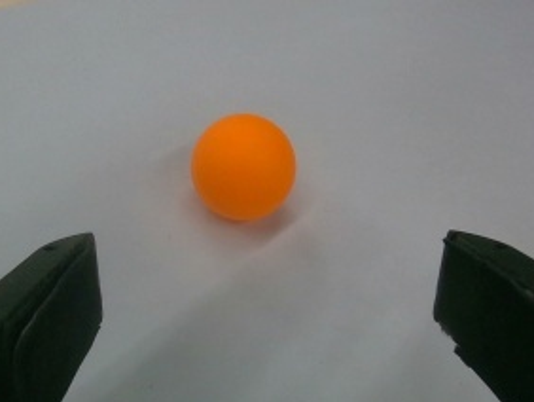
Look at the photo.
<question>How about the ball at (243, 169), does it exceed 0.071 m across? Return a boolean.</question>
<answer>false</answer>
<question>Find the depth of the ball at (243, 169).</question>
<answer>5.6 in or so.</answer>
